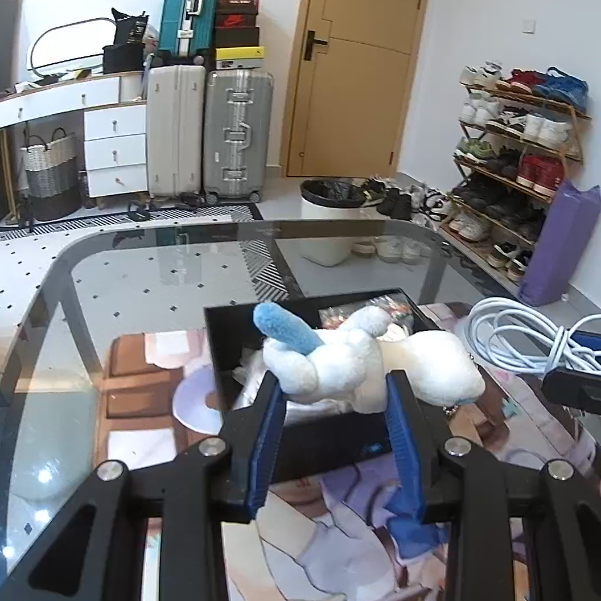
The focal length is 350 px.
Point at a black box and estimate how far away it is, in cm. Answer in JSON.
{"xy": [327, 444], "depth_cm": 20.7}
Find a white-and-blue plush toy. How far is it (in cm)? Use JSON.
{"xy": [343, 362], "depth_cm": 10.7}
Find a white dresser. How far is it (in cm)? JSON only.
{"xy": [112, 130], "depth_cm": 137.5}
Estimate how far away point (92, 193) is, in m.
1.504
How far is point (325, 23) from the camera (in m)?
1.830
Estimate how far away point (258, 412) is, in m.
0.092
